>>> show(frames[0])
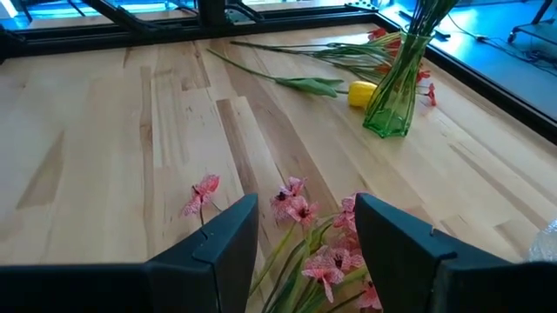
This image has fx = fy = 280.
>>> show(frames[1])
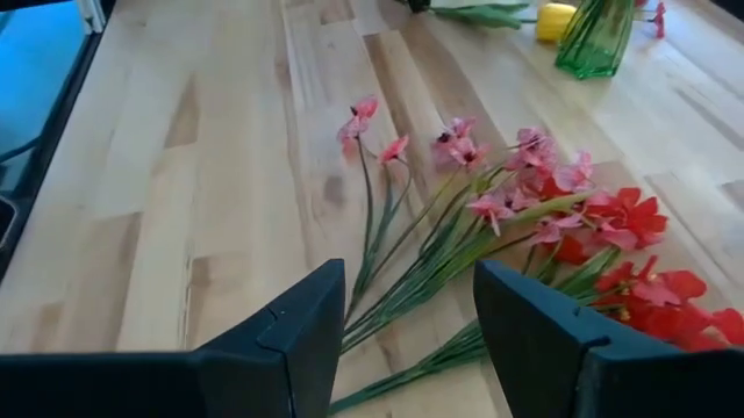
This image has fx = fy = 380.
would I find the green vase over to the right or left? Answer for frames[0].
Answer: right
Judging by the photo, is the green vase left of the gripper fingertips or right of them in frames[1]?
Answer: right
